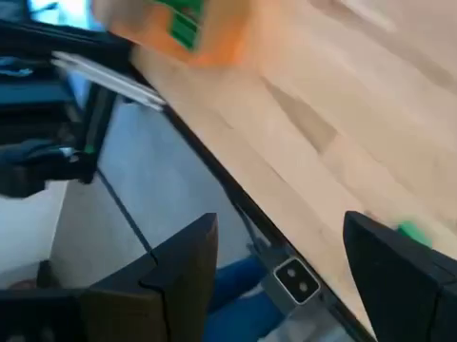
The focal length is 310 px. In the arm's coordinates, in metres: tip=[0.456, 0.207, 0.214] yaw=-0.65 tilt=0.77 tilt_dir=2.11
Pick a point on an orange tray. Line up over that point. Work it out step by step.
Orange tray: at (184, 29)
Spot straight below the gripper: (429, 175)
Offset right in the picture ≈ -0.267 m
Offset up in the picture ≈ 0.166 m
Picture right, in the arm's axes = (cos(yaw), sin(yaw)) = (cos(-0.65), sin(-0.65)) = (0.796, -0.605)
Picture up, in the arm's axes = (-sin(yaw), cos(yaw)) = (0.605, 0.796)
Move = offset right · picture right + offset up · picture up = -0.267 · (0.796, -0.605) + 0.166 · (0.605, 0.796) = (-0.112, 0.294) m
Target = tip + move = (0.456, 0.207) + (-0.112, 0.294) = (0.344, 0.501) m
Distance to move = √((-0.112)² + 0.294²) = 0.315 m
Already lined up (within 0.02 m)? 0.315 ≥ 0.02, so no
